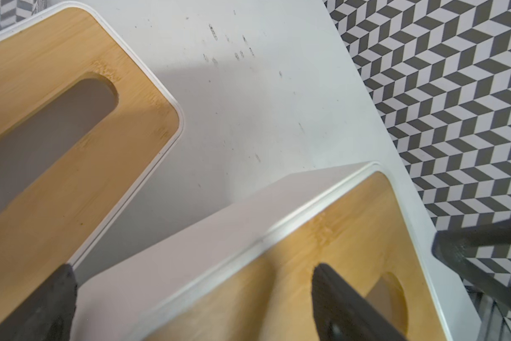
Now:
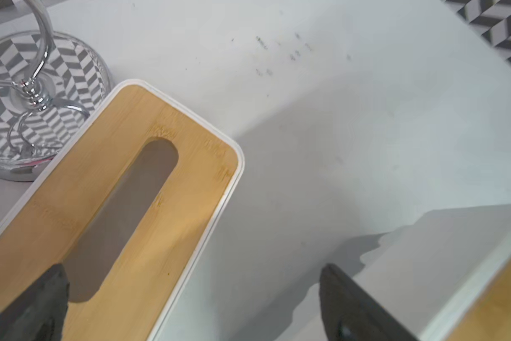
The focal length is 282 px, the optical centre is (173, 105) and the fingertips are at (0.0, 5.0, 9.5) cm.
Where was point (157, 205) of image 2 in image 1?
[83, 145]
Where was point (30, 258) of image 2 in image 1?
out of view
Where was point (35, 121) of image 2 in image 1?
out of view
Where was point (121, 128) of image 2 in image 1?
[56, 49]
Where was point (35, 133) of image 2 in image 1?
out of view
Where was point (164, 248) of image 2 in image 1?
[82, 195]
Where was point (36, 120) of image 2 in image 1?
out of view
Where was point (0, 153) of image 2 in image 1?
out of view
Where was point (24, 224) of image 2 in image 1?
out of view
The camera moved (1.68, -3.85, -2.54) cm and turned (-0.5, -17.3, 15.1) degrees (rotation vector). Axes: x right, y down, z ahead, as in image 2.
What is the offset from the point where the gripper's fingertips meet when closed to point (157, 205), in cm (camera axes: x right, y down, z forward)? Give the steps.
In image 1: (83, 145)
Lens distortion: small, but non-square pixels can throw off triangulation
Depth ≈ 19.7 cm
Right of the camera ≈ -1.2 cm
Down from the camera ≈ 6.5 cm
Offset = (right, down, depth) - fingertips = (-1.2, 6.5, 19.7) - (0.0, 5.0, 9.5) = (-1.2, 1.5, 10.2) cm
Is that point where the fingertips would close? no
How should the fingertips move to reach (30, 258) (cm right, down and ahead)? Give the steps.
In image 1: out of view, so can't triangulate
Depth ≈ 17.4 cm
Right of the camera ≈ -8.9 cm
Down from the camera ≈ 8.8 cm
Offset = (right, down, depth) - fingertips = (-8.9, 8.8, 17.4) - (0.0, 5.0, 9.5) = (-8.9, 3.8, 7.9) cm
Is that point where the fingertips would close? no
